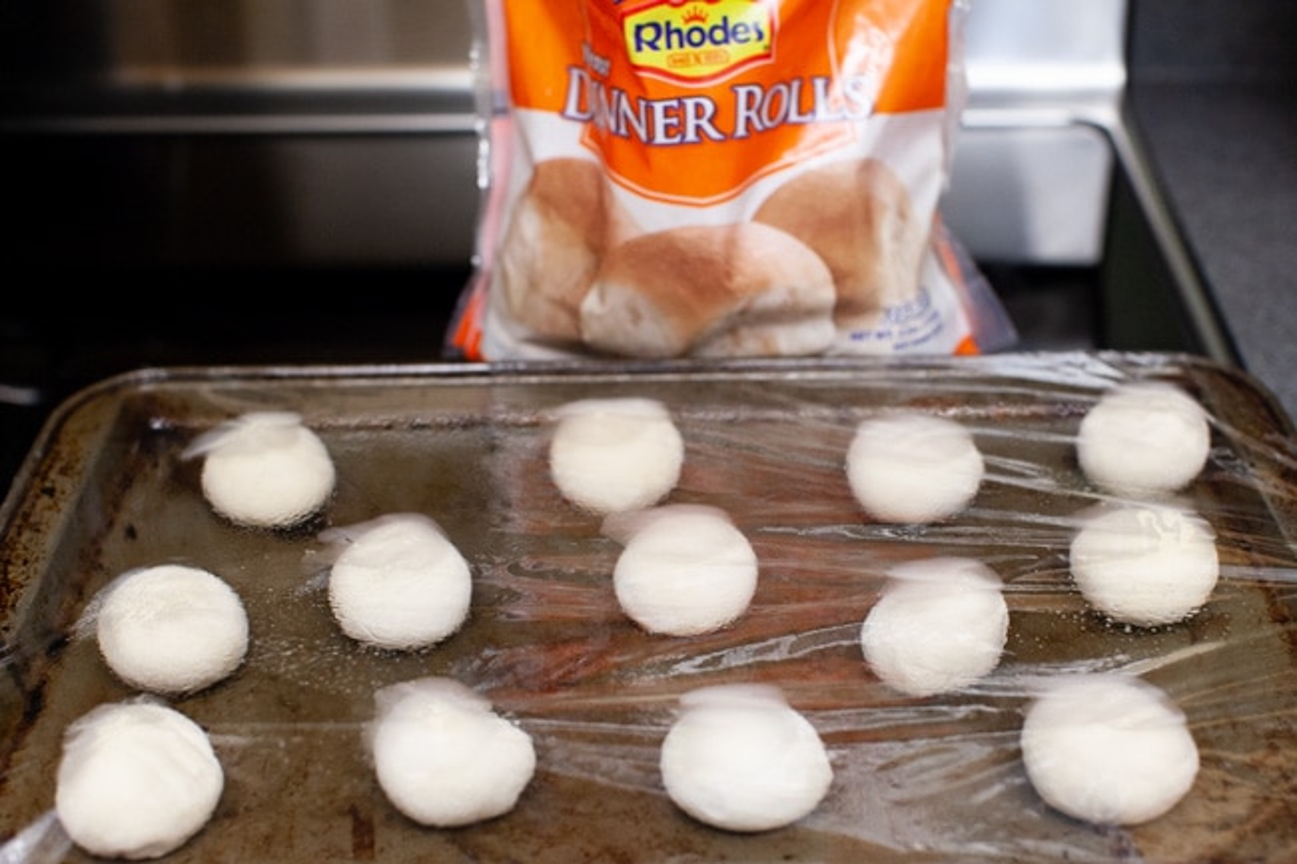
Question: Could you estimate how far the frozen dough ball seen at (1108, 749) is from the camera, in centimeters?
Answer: 56.7 cm.

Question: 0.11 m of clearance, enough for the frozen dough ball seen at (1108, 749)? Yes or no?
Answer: Yes.

